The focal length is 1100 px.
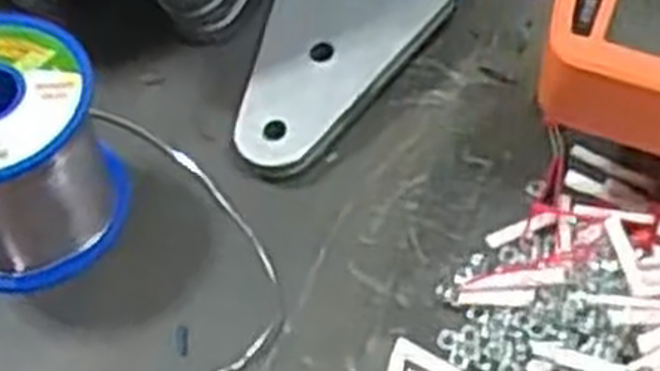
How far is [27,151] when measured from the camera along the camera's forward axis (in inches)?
13.18

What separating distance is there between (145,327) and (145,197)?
0.049 metres

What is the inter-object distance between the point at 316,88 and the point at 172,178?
0.200 feet

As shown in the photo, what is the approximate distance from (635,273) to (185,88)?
0.597ft

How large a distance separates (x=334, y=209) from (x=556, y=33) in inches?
4.12

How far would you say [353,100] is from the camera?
0.400m

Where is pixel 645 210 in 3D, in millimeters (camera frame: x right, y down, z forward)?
(105, 9, 361)

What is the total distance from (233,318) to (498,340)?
0.086m

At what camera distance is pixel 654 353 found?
33.0cm

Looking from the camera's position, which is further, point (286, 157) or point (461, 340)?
point (286, 157)

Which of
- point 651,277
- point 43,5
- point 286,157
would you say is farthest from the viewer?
point 43,5

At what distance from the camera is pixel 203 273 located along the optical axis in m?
0.374

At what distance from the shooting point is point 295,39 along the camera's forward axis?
411mm

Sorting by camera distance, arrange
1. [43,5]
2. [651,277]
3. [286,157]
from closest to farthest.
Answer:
[651,277] < [286,157] < [43,5]

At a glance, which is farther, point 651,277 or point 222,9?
point 222,9

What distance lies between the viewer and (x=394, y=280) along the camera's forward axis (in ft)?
1.201

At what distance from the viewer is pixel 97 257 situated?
38.3cm

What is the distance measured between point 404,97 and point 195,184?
0.085m

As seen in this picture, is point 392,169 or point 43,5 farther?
point 43,5

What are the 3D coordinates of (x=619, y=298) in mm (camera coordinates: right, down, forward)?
(91, 36, 342)

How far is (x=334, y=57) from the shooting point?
406mm

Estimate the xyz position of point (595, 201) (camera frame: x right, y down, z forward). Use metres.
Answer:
(0.090, 0.006, 0.371)

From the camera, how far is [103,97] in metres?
0.411
